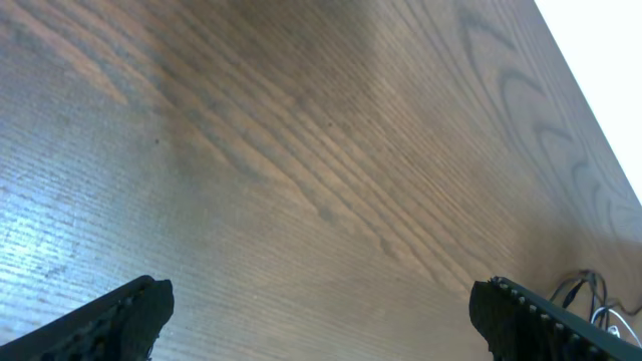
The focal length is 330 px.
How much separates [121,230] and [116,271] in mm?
28

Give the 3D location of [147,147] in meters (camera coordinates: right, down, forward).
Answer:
(-0.113, -0.021, 0.209)

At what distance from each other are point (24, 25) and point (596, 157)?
0.714 m

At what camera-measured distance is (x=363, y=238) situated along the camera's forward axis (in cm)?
31.2

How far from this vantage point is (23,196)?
0.182 meters

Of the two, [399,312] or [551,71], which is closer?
[399,312]

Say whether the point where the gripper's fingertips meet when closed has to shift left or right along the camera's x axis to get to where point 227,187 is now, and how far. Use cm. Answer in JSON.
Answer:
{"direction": "left", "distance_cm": 6.9}

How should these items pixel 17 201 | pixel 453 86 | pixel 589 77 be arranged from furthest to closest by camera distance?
pixel 589 77, pixel 453 86, pixel 17 201

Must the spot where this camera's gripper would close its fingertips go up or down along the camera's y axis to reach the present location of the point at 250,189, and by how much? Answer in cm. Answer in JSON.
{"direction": "up", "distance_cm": 2.8}

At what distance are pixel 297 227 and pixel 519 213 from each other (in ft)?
1.102

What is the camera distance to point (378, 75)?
0.291 meters

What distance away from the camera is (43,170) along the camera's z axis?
0.605ft

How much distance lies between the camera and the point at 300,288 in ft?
0.936

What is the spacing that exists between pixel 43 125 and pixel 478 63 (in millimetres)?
383

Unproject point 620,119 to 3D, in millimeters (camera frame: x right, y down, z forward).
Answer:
(456, -94, 495)

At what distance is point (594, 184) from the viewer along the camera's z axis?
548 mm

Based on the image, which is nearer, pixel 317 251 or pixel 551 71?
pixel 317 251

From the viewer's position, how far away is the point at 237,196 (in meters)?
0.244

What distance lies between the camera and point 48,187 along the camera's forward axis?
18.7 cm

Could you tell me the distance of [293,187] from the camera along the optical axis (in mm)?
266

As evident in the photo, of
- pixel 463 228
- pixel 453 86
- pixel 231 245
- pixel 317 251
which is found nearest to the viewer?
pixel 231 245

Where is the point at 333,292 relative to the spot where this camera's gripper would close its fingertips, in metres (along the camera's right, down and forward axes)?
(0.011, 0.070, 0.209)

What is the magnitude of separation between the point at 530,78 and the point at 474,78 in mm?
109

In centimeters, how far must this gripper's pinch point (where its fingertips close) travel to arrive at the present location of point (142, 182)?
16.7

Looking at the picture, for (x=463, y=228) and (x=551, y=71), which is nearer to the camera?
(x=463, y=228)

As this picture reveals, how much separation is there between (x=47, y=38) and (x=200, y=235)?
14.5cm

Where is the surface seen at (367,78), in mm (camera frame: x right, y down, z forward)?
(39, -90, 285)
